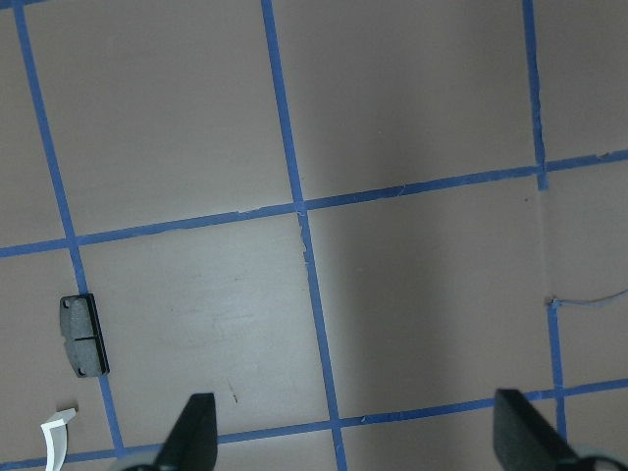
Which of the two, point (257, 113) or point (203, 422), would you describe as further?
point (257, 113)

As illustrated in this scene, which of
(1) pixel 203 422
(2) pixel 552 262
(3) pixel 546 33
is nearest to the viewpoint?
(1) pixel 203 422

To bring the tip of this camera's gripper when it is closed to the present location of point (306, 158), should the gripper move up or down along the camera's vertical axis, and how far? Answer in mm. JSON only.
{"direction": "up", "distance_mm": 136}

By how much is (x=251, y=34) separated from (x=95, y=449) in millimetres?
473

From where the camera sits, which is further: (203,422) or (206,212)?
(206,212)

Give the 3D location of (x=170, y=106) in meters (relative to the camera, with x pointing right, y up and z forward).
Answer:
(-0.144, 0.129, 0.448)

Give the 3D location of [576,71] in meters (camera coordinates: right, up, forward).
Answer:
(0.250, 0.160, 0.437)

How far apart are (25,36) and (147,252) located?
0.786 ft

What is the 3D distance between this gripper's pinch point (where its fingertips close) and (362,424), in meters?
0.367

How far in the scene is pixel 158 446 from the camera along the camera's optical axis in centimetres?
50.5

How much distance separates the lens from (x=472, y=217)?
0.459 m

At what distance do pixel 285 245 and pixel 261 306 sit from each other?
0.070 m

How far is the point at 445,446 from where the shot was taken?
49.7cm

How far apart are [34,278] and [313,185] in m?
0.308

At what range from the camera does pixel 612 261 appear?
463mm

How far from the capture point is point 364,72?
0.440 metres

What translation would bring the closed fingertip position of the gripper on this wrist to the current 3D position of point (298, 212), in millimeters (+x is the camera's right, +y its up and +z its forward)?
(-31, 83, 301)

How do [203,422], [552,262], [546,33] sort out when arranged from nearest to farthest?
[203,422]
[546,33]
[552,262]

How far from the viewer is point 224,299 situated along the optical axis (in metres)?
0.477

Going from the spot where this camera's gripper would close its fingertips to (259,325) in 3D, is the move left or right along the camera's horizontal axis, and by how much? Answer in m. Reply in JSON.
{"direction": "left", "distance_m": 0.073}

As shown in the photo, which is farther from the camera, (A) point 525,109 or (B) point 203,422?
(A) point 525,109

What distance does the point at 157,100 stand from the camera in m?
0.448

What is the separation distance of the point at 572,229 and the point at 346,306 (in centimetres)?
24.1

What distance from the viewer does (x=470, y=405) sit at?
19.25 inches

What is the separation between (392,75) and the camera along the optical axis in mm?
440

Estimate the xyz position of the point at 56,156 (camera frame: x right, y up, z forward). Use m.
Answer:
(-0.262, 0.082, 0.458)
